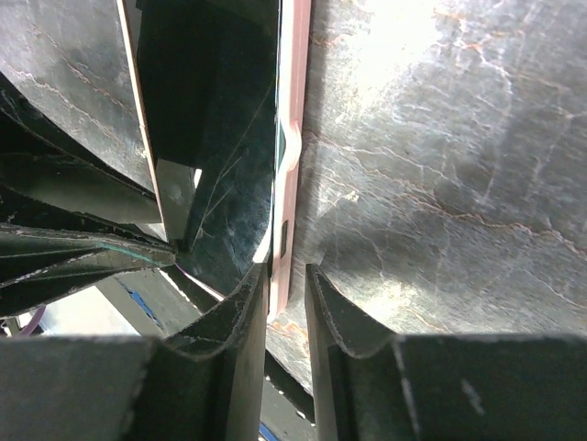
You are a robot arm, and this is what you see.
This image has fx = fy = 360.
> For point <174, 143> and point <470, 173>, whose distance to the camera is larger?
Point <174, 143>
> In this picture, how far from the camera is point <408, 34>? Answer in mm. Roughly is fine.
92 millimeters
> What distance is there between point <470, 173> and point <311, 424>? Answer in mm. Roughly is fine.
187 millimeters
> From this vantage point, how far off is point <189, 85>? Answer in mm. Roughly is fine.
134 millimeters
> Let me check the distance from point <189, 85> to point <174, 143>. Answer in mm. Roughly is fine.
28 millimeters
